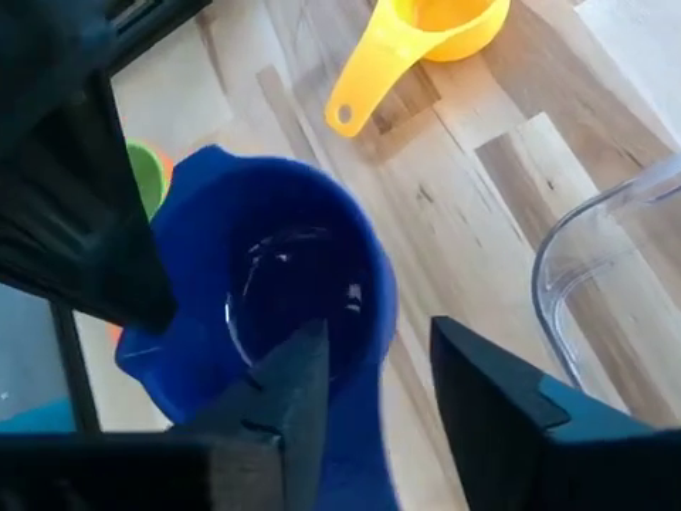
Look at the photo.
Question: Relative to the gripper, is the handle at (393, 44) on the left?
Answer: no

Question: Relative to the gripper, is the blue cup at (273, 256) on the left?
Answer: yes

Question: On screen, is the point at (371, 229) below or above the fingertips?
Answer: above

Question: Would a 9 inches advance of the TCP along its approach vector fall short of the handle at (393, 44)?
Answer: no

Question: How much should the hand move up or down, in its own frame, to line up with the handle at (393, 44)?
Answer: up 3.0 inches

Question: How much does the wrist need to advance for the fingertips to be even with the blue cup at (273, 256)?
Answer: 2.1 inches

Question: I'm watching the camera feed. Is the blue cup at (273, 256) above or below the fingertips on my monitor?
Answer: above

